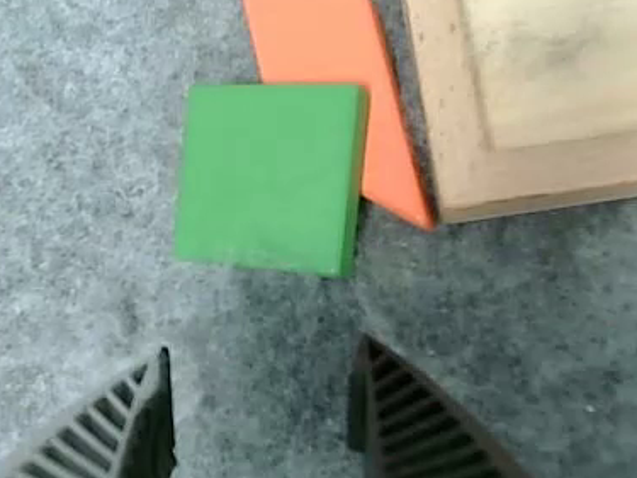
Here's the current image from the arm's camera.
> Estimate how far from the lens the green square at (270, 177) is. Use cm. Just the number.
14.3
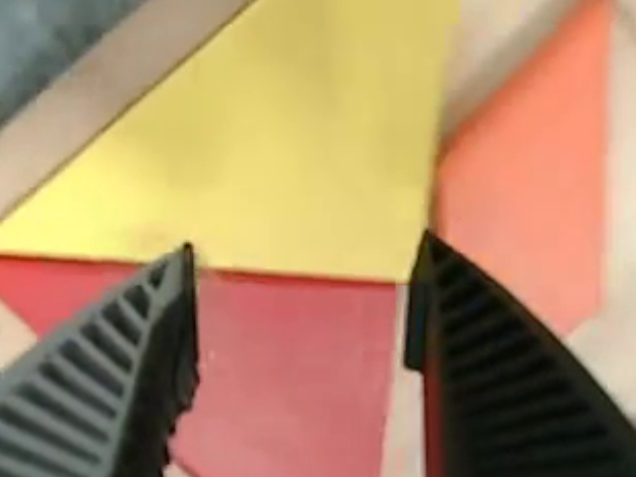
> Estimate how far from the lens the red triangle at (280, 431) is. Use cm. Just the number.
15.7
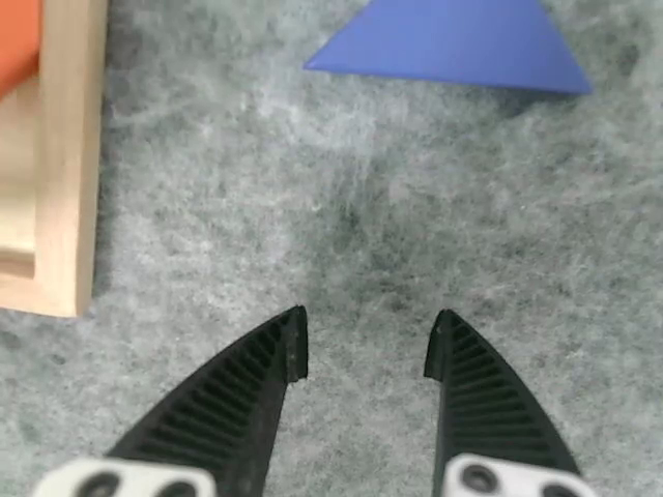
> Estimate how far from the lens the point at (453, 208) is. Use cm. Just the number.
12.3
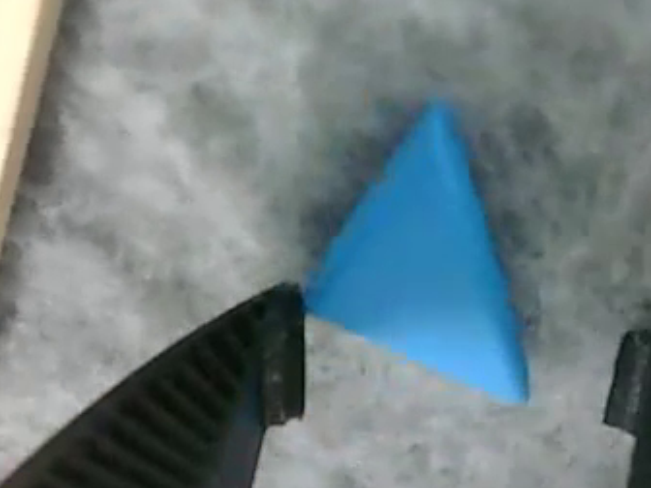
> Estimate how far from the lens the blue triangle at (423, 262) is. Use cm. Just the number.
10.8
